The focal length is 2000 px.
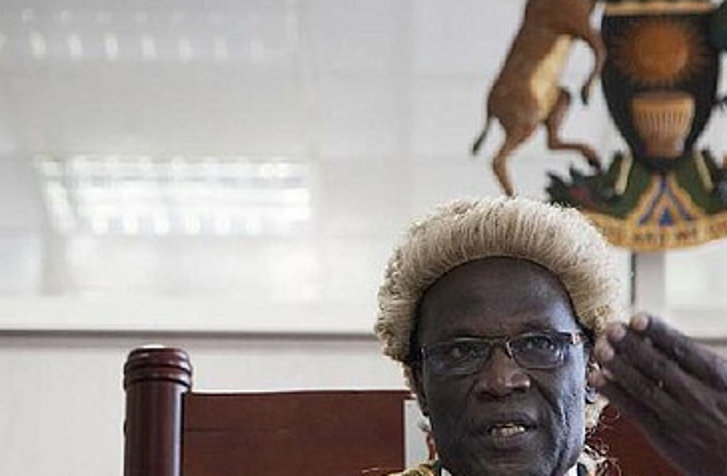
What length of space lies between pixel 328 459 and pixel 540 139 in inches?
85.5

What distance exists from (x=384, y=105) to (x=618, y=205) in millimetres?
627

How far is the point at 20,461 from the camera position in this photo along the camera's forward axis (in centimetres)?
469

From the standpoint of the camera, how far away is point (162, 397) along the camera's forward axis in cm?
271

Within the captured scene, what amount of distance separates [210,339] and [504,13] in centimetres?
106

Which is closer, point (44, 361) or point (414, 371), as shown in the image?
point (414, 371)

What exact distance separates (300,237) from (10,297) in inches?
27.6

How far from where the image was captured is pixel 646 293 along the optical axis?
462cm

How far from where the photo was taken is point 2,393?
4.72m

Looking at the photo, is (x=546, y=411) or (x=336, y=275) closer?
(x=546, y=411)

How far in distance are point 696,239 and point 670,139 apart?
243mm

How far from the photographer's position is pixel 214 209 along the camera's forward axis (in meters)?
4.78

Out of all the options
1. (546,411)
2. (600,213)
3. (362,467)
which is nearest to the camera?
(546,411)

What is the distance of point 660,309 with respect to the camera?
15.2 feet

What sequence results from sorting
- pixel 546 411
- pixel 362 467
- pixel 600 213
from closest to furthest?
pixel 546 411 → pixel 362 467 → pixel 600 213

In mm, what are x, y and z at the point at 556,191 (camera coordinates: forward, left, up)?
(4681, -451, 110)

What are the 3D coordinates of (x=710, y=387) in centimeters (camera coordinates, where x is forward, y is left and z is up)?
(159, -28, -12)

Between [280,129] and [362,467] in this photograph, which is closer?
[362,467]

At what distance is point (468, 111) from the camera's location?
4.81m

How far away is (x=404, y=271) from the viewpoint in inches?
97.0

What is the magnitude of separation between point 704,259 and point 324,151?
36.9 inches

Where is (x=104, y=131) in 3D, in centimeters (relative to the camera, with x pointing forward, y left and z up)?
(484, 63, 26)

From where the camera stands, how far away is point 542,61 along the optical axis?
4.75 meters
